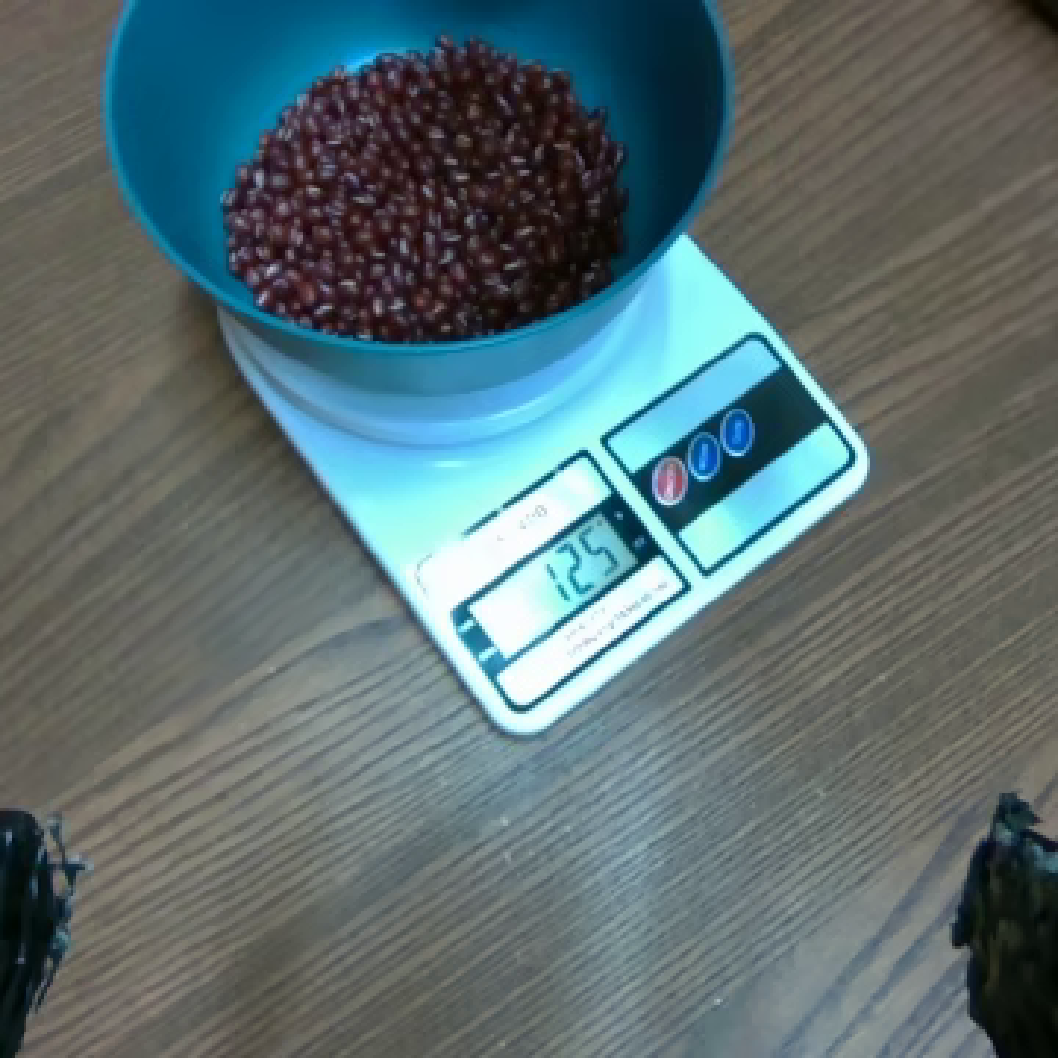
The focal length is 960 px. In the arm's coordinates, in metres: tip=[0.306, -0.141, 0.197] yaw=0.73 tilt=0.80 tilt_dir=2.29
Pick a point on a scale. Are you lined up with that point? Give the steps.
Scale: at (565, 501)
Spot straight below the gripper: (511, 872)
Offset right in the image ≈ 0.016 m
Offset up in the image ≈ 0.111 m
Image right, in the arm's axes = (cos(yaw), sin(yaw)) = (cos(0.73), sin(0.73)) = (0.745, 0.667)
Image up, in the arm's axes = (-sin(yaw), cos(yaw)) = (-0.667, 0.745)
Move = offset right * image right + offset up * image up = 0.016 * (0.745, 0.667) + 0.111 * (-0.667, 0.745) = (-0.062, 0.093) m
New position = tip + move = (0.306, -0.141) + (-0.062, 0.093) = (0.244, -0.048) m
Length of the move = sqrt((-0.062)^2 + 0.093^2) = 0.112 m
Lined up (within 0.02 m)? 0.112 >= 0.02, so no
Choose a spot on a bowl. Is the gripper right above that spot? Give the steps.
Bowl: at (213, 63)
Spot straight below the gripper: (511, 872)
Offset right in the image ≈ -0.093 m
Offset up in the image ≈ 0.230 m
Image right, in the arm's axes = (cos(yaw), sin(yaw)) = (cos(0.73), sin(0.73)) = (0.745, 0.667)
Image up, in the arm's axes = (-sin(yaw), cos(yaw)) = (-0.667, 0.745)
Move = offset right * image right + offset up * image up = -0.093 * (0.745, 0.667) + 0.230 * (-0.667, 0.745) = (-0.223, 0.109) m
New position = tip + move = (0.306, -0.141) + (-0.223, 0.109) = (0.083, -0.032) m
Length of the move = sqrt((-0.223)^2 + 0.109^2) = 0.248 m
Lined up (within 0.02 m)? 0.248 >= 0.02, so no
